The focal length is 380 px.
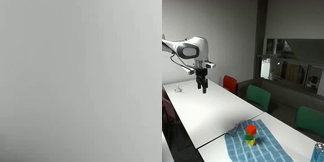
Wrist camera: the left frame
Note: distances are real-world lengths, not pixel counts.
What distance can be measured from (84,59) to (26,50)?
0.278 feet

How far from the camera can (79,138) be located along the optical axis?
1.962 ft

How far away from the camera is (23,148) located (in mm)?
581

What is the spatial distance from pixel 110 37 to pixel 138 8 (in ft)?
0.174

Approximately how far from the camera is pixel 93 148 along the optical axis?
60.6cm

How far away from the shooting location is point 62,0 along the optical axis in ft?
1.810

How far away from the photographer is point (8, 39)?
0.545 m

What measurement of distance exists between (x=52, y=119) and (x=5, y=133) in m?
0.074

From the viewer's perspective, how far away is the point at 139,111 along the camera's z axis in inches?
23.99

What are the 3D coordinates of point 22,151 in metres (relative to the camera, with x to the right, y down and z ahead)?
(-0.090, 0.108, 0.581)

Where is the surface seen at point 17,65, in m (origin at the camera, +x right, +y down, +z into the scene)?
(-0.092, -0.022, 0.554)

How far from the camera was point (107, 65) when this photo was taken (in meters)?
0.584

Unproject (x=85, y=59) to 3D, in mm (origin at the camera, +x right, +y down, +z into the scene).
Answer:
(4, -31, 575)

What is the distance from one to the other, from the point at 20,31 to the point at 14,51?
29 mm

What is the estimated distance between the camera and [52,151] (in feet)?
1.943

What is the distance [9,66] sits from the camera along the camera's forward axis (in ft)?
1.812
